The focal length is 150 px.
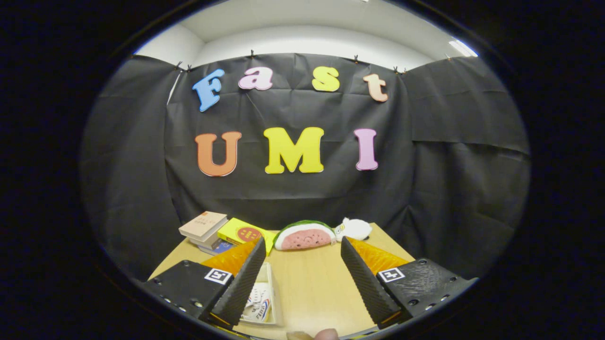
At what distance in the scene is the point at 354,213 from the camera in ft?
3.216

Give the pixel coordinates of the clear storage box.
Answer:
[264, 302]

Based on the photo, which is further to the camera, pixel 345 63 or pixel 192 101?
pixel 345 63

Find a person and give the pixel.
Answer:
(326, 334)

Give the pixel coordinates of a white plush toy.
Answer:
[354, 228]

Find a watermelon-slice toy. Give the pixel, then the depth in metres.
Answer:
[305,235], 0.632 metres

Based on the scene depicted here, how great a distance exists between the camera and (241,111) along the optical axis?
2.789 ft

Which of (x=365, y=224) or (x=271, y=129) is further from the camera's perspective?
(x=271, y=129)

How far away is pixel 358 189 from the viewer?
38.11 inches

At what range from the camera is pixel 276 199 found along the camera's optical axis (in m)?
0.919

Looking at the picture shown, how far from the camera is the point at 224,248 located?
0.542 meters

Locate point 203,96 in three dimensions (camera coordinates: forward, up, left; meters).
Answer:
(0.771, 0.647, 0.752)

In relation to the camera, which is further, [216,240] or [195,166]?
[195,166]

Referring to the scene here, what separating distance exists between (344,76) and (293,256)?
4.412 feet

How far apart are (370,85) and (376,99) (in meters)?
0.145

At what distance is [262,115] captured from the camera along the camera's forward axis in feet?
2.848

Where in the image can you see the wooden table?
(307,288)

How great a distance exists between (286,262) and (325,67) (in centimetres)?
140.3

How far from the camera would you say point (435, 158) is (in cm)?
75.6

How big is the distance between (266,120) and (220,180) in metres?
0.528

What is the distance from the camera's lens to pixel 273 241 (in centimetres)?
64.9

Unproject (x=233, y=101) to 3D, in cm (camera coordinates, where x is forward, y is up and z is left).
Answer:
(83.3, 55.4, 49.4)

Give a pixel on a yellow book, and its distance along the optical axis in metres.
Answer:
[246,233], 0.638 metres
